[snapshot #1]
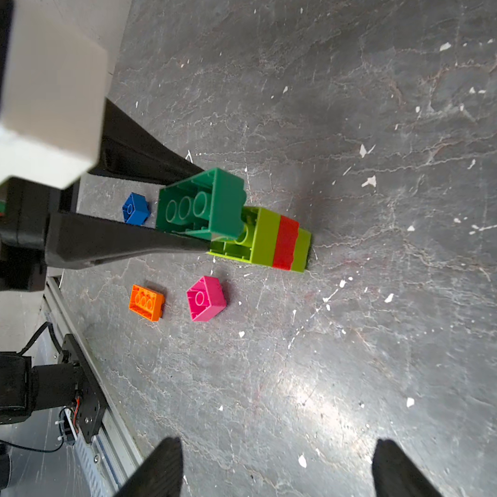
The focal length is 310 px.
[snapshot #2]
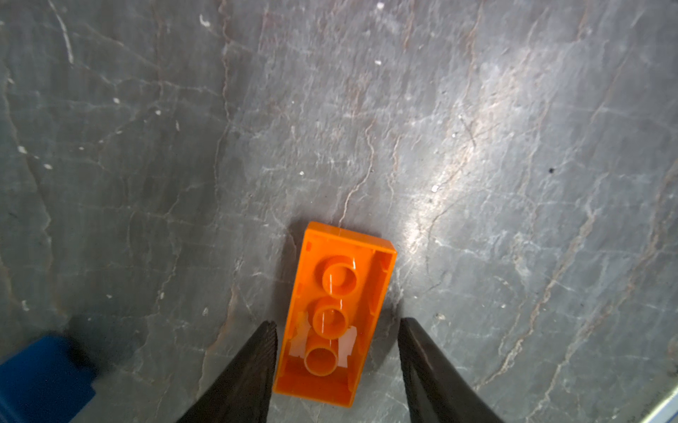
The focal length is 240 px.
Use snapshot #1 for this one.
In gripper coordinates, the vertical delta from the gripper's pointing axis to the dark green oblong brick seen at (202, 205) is four centimetres up.
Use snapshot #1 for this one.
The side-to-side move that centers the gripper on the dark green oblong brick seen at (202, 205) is five centimetres left.
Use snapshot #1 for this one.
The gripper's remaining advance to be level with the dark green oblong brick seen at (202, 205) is ten centimetres.
